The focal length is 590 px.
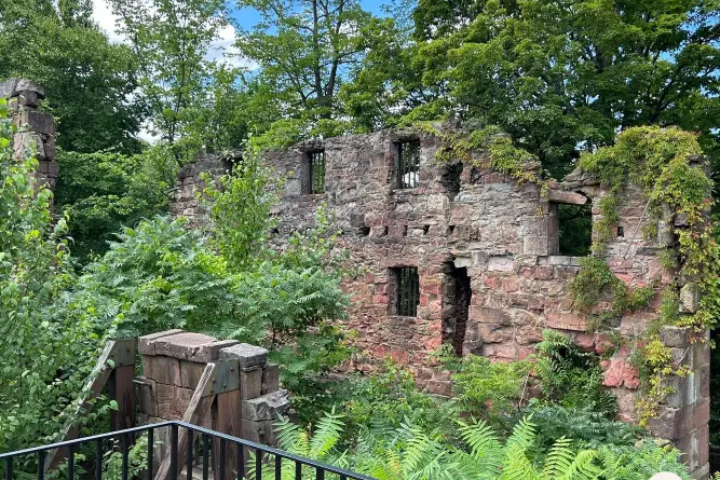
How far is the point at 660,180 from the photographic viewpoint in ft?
23.6

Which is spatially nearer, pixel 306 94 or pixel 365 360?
pixel 365 360

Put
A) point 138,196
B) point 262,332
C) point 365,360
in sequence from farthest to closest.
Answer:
1. point 138,196
2. point 365,360
3. point 262,332

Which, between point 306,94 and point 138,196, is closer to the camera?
point 138,196

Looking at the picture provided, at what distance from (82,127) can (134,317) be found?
15.8 metres

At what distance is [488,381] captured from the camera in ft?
25.4

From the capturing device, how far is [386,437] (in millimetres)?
6120

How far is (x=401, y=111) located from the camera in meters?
15.4

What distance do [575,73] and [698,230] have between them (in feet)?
19.1

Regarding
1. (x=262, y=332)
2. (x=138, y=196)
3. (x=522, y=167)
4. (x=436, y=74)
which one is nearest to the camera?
(x=262, y=332)

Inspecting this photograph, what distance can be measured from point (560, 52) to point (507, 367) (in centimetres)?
676

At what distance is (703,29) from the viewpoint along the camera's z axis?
12153 mm

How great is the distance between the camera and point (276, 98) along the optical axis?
19.2 m

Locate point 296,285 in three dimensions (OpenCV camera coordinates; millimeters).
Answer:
(-730, 521, 6901)

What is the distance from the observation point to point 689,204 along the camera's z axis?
22.9 feet

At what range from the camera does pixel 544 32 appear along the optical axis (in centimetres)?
1169

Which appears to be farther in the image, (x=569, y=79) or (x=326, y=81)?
(x=326, y=81)

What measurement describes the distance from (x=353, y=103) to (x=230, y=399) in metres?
11.5

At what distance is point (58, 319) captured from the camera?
196 inches

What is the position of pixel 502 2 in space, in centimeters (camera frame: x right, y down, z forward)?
(333, -555, 1330)

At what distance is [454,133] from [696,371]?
4.95 meters

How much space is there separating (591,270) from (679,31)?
7.74 m

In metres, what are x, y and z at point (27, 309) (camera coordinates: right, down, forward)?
(-2.34, 0.48, 4.34)
